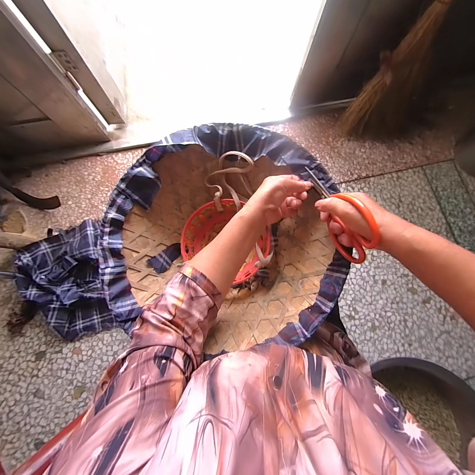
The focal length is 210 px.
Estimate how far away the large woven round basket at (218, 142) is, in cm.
40.8
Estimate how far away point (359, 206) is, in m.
0.315
